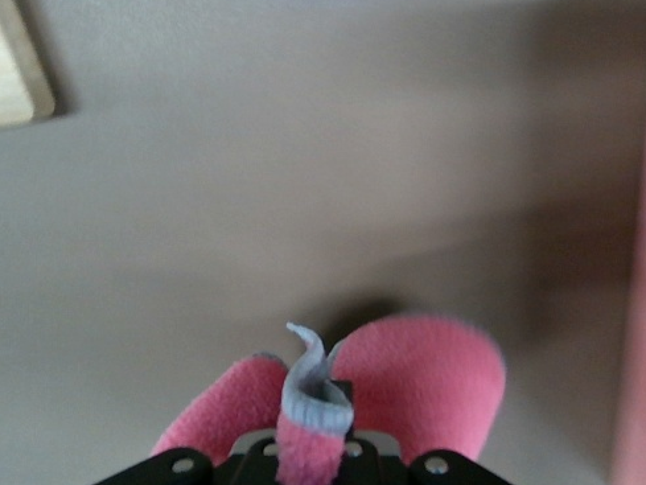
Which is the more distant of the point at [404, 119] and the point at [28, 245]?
the point at [28, 245]
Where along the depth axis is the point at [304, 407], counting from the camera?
12.7 cm
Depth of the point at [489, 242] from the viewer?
23.5 cm
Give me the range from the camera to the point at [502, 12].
19.1 cm
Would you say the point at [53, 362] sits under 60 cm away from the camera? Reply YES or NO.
YES
